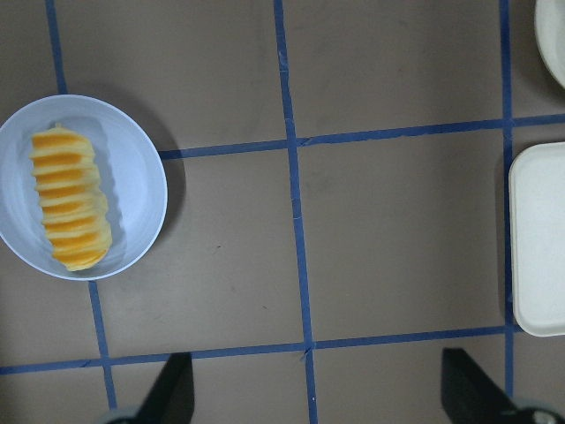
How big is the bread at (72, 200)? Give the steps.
Actual span ~ 15.2 cm
Endpoints: (57, 126), (86, 268)
Span in the image = sqrt((86 - 57)**2 + (268 - 126)**2) = 145 px
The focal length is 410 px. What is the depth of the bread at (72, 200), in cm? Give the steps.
Depth = focal length * actual span / span in the image = 410 * 15.2 / 145 = 43.0 cm
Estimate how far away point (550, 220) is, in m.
0.464
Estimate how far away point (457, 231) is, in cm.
46.8
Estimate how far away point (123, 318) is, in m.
0.488
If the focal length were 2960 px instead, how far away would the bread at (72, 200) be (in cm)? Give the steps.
Depth = focal length * actual span / span in the image = 2960 * 15.2 / 145 = 310.3 cm
